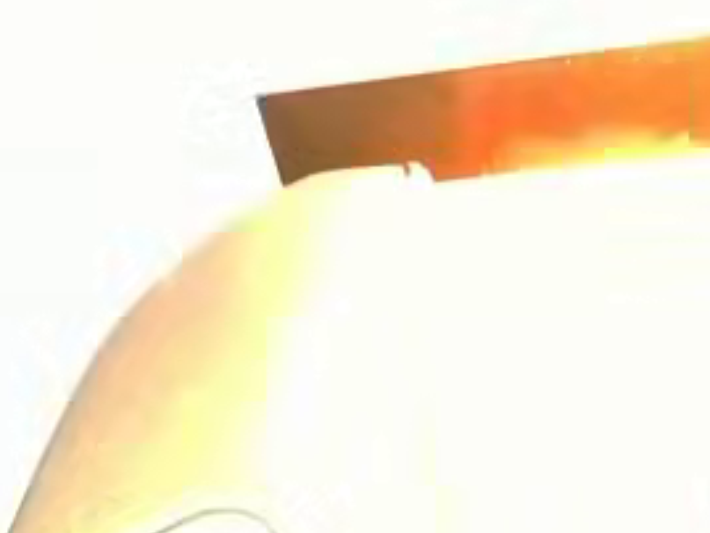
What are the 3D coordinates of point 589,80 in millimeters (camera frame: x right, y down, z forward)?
(34, -27, 145)

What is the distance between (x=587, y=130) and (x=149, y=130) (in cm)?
6.9

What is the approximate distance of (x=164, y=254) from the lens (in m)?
0.179

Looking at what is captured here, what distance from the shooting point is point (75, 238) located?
18.2 cm

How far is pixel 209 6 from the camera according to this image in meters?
0.154

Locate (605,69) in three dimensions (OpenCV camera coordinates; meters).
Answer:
(0.036, -0.028, 0.144)

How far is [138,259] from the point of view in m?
0.181

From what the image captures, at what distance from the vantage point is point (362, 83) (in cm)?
15.4

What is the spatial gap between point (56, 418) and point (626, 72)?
12.8cm

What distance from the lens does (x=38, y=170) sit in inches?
6.93

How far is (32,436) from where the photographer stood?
0.210m

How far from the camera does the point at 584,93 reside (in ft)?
0.480

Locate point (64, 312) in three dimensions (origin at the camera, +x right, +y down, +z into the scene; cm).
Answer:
(-5.2, 0.8, 19.1)

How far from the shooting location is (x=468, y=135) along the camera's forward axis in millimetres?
154
